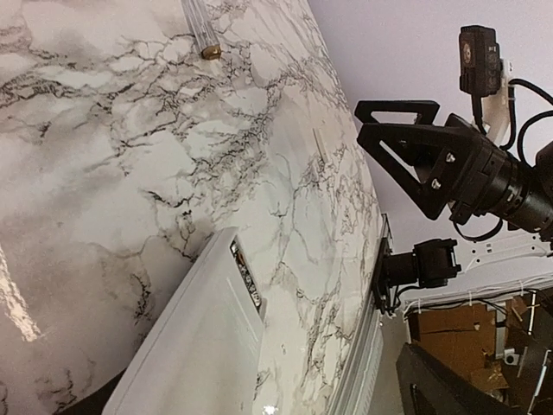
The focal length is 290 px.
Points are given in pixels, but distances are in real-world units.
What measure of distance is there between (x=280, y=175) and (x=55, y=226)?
0.192 m

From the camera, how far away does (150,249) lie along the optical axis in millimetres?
126

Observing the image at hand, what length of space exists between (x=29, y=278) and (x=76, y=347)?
0.102ft

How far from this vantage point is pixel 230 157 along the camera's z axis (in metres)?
0.196

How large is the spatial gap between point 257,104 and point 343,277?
22.3 centimetres

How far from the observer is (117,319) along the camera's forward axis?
10.2 centimetres

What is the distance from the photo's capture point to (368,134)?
184 mm

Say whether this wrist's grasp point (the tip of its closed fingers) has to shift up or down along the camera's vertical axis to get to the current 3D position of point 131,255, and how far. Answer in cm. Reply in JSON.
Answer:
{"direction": "up", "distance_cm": 3.5}

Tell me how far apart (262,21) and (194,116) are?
0.215m

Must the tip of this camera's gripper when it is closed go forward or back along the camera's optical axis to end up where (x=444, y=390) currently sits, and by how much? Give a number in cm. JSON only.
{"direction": "back", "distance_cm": 3.3}

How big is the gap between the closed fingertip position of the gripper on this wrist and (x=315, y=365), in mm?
175

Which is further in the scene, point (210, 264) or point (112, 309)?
point (210, 264)

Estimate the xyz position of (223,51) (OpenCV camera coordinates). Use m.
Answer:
(-0.048, -0.134, 0.213)

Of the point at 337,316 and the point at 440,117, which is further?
the point at 440,117

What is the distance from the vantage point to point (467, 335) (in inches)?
76.17

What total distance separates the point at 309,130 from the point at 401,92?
393 mm

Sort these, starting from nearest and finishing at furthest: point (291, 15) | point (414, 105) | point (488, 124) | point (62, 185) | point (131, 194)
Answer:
point (62, 185), point (131, 194), point (488, 124), point (414, 105), point (291, 15)

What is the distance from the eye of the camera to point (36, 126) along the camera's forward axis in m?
0.083

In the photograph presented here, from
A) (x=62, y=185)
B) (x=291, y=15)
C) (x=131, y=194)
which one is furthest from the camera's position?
(x=291, y=15)

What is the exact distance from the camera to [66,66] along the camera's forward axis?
9.6 centimetres

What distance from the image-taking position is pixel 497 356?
64.8 cm

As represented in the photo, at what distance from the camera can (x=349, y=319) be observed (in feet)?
1.113

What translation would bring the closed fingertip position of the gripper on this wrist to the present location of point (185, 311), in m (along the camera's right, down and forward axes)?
(-0.037, -0.017, 0.007)

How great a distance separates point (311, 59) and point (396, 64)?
273 mm

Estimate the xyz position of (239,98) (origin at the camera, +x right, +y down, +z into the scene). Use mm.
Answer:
(-34, -93, 221)

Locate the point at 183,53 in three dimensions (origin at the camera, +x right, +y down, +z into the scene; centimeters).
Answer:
(-6.6, -10.8, 16.9)

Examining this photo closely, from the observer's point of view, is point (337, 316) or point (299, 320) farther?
point (337, 316)
